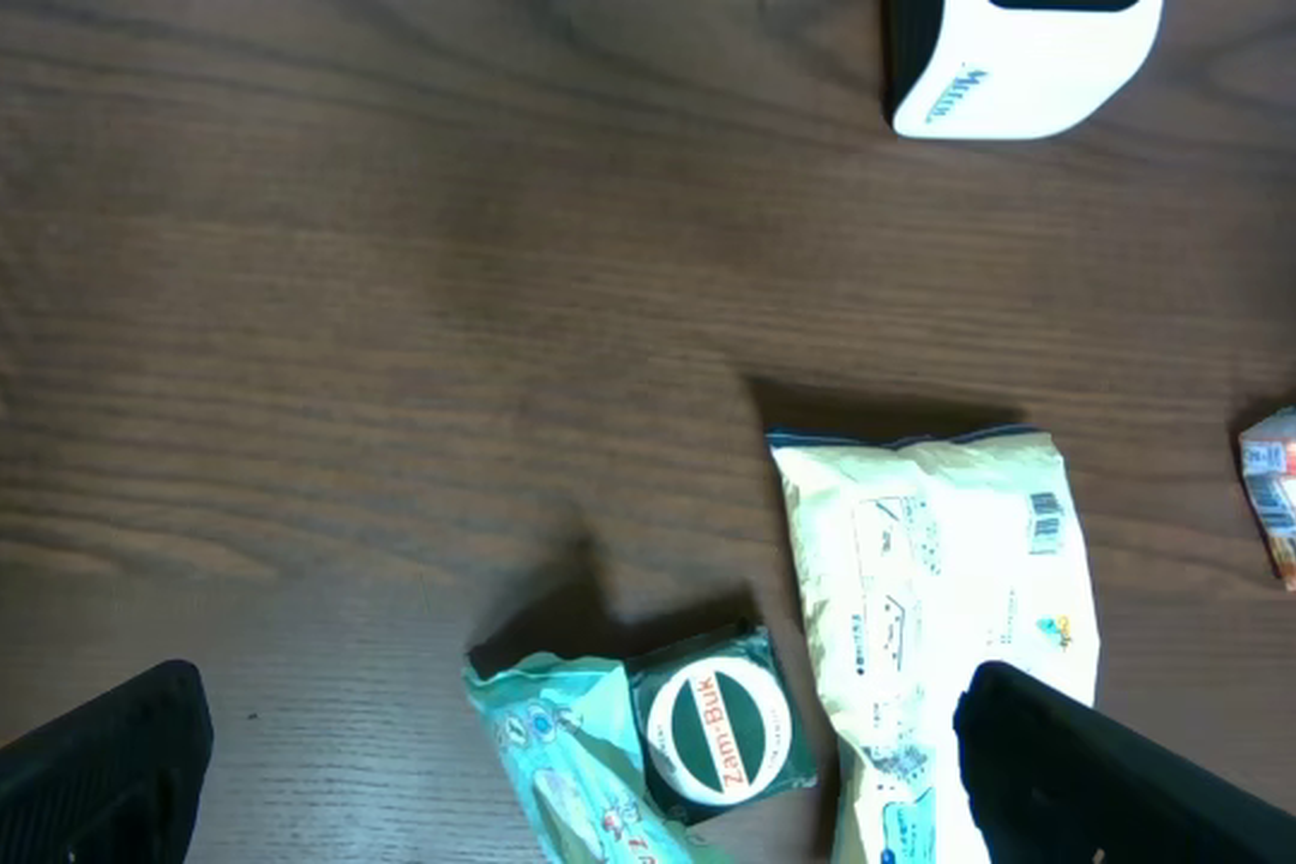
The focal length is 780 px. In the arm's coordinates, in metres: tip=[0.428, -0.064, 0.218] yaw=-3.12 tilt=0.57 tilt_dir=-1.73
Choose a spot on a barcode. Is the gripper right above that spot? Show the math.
Barcode: at (1278, 519)
Spot straight below the gripper: (510, 575)
Offset right in the image ≈ 0.338 m
Offset up in the image ≈ 0.024 m
Image right, in the arm's axes = (cos(yaw), sin(yaw)) = (cos(-3.12), sin(-3.12)) = (-1.000, -0.022)
Image up, in the arm's axes = (-sin(yaw), cos(yaw)) = (0.022, -1.000)
Move = offset right · image right + offset up · image up = 0.338 · (-1.000, -0.022) + 0.024 · (0.022, -1.000) = (-0.337, -0.031) m
Goal = tip + move = (0.428, -0.064) + (-0.337, -0.031) = (0.091, -0.095) m
Length of the move = √((-0.337)² + (-0.031)²) = 0.338 m
Lined up (within 0.02 m)? 0.338 ≥ 0.02, so no
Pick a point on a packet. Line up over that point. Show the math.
Packet: at (937, 536)
Spot straight below the gripper: (510, 575)
Offset right in the image ≈ 0.148 m
Offset up in the image ≈ 0.018 m
Image right, in the arm's axes = (cos(yaw), sin(yaw)) = (cos(-3.12), sin(-3.12)) = (-1.000, -0.022)
Image up, in the arm's axes = (-sin(yaw), cos(yaw)) = (0.022, -1.000)
Move = offset right · image right + offset up · image up = 0.148 · (-1.000, -0.022) + 0.018 · (0.022, -1.000) = (-0.148, -0.021) m
Goal = tip + move = (0.428, -0.064) + (-0.148, -0.021) = (0.280, -0.085) m
Length of the move = √((-0.148)² + (-0.021)²) = 0.149 m
Lined up already (within 0.02 m)? 0.149 ≥ 0.02, so no
